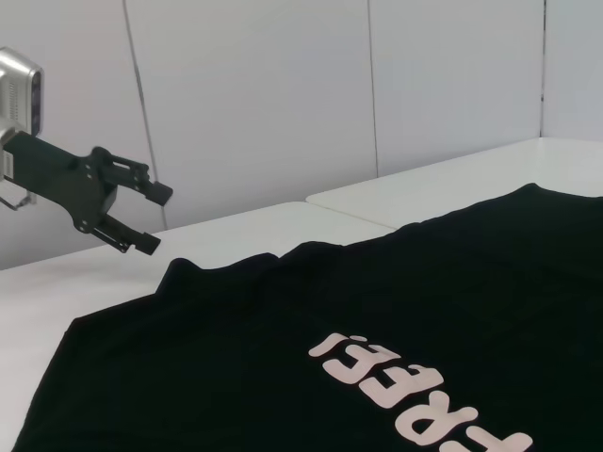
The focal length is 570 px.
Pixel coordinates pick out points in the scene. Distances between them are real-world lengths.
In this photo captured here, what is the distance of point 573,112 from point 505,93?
137mm

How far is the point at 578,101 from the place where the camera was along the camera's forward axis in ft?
3.660

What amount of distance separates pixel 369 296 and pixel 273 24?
0.529 meters

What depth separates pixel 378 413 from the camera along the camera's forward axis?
0.361 m

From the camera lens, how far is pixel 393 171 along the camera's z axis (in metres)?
1.064

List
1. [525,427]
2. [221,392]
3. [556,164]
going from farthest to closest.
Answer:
[556,164], [221,392], [525,427]

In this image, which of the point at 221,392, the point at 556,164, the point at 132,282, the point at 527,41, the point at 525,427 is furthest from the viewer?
the point at 527,41

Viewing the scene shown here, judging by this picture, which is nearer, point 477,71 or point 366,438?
point 366,438

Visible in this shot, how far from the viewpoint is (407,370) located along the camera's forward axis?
0.403 meters

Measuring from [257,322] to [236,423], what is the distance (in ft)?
0.438

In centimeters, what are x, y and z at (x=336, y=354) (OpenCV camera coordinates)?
(2.3, 9.7, 43.4)

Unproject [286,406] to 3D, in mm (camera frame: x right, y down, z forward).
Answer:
(-13, 118, 378)

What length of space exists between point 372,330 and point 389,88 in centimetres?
64.4

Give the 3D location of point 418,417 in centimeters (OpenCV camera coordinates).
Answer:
(6.8, 11.7, 35.2)

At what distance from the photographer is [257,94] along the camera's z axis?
2.956ft

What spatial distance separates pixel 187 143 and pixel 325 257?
359mm

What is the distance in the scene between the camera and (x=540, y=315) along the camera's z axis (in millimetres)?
466

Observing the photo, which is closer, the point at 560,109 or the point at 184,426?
the point at 184,426

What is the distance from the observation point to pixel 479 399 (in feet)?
1.199

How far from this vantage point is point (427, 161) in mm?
1092

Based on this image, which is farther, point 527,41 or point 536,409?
point 527,41

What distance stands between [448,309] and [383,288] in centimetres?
7.1

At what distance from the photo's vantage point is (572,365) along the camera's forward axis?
0.393 metres
